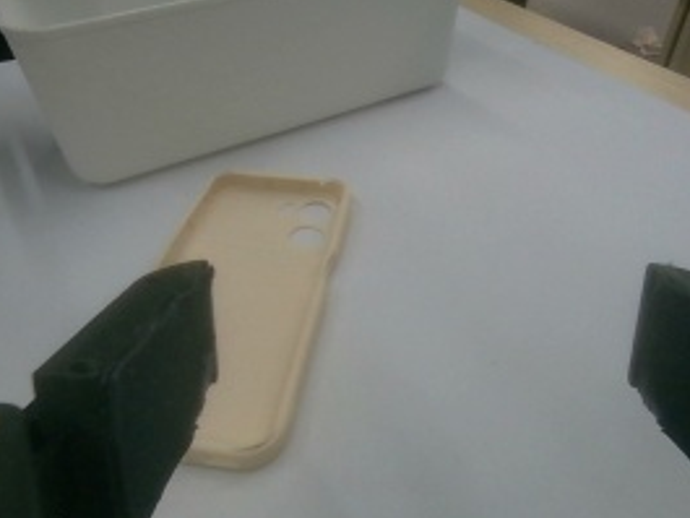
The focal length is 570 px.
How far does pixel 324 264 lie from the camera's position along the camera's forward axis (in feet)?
0.895

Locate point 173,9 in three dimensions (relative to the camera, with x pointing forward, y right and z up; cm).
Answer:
(28.2, -8.5, 12.4)

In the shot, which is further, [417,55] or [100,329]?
[417,55]

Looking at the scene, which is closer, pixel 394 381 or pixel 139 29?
pixel 394 381

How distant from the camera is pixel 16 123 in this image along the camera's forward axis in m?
0.381

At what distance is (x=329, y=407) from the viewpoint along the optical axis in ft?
0.722

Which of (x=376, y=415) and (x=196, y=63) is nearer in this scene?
(x=376, y=415)

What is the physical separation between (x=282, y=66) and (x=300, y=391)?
0.647ft

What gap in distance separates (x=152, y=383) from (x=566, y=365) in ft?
0.647

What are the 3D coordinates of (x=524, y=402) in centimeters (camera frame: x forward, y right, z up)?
(21.9, 7.1, -5.6)

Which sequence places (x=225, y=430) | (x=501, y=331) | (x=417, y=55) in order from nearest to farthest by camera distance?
(x=225, y=430)
(x=501, y=331)
(x=417, y=55)

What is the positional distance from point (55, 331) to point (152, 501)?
8.09 inches

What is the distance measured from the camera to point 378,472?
20.0 centimetres

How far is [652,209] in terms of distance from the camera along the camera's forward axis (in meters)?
0.304

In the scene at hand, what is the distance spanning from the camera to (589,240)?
287 mm

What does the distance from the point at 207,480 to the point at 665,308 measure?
166 mm

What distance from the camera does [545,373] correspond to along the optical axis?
0.747 ft

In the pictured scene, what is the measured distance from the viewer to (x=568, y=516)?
0.186 metres

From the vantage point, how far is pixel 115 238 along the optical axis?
0.296 meters

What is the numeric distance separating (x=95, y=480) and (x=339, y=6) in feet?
1.026

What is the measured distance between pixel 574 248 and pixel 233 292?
6.71 inches

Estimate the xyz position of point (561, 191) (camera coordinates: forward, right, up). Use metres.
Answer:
(0.318, 0.124, 0.039)

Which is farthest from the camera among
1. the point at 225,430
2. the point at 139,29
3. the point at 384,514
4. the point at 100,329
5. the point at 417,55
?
the point at 417,55
